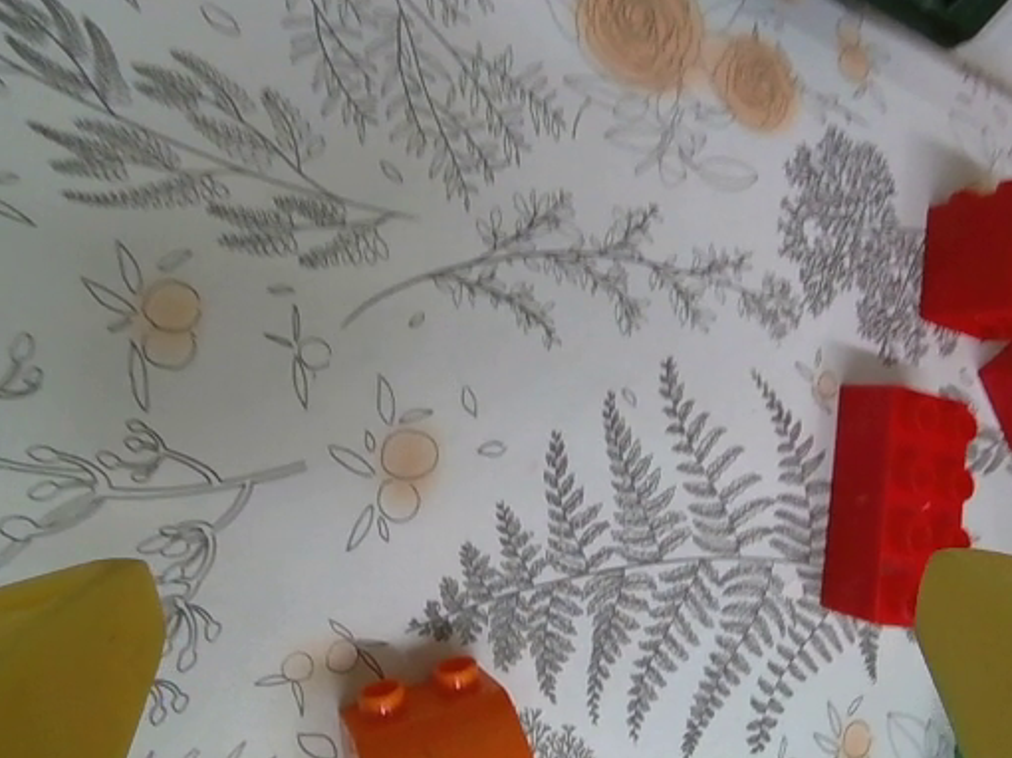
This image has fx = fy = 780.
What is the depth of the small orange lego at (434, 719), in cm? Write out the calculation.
Actual size ~ 3.5 cm
Endpoints: (342, 719), (518, 719)
Size in the image = 518 - 342 = 176 px
Distance from the camera = focal length * actual size / size in the image = 780 * 3.5 / 176 = 15.5 cm
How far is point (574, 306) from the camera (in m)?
0.191
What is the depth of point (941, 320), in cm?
24.0
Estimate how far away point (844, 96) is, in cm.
23.9
